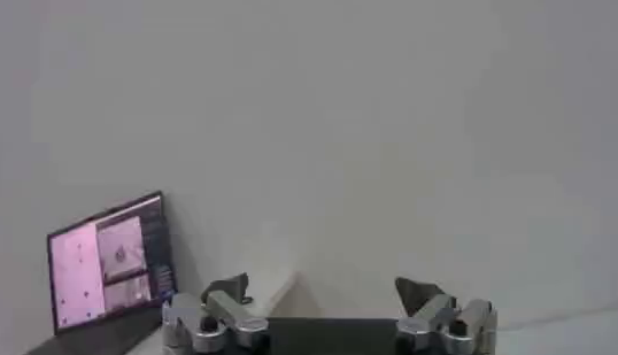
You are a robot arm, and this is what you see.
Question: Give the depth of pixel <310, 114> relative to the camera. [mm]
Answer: 738

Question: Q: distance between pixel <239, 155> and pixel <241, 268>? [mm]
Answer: 241

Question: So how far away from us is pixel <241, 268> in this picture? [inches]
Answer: 31.8

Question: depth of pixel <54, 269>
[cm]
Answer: 91.7

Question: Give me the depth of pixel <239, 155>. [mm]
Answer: 790

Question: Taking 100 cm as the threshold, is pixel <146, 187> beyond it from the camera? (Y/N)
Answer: N

